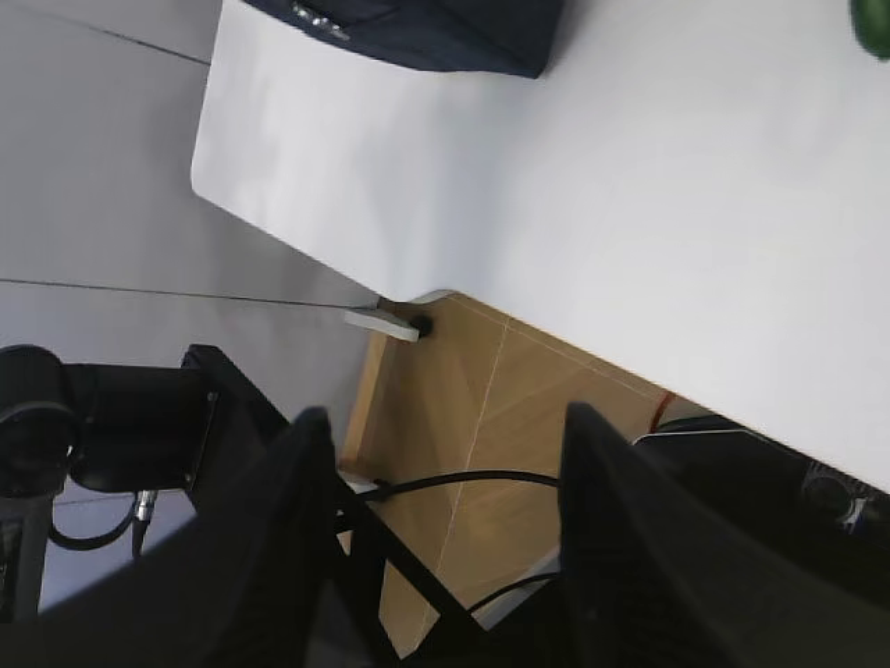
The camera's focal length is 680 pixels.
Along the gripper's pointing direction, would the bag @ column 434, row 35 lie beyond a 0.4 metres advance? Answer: No
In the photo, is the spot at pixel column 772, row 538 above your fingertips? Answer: No
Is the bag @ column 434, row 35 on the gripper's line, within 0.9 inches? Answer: No
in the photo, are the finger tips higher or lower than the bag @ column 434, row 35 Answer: Lower
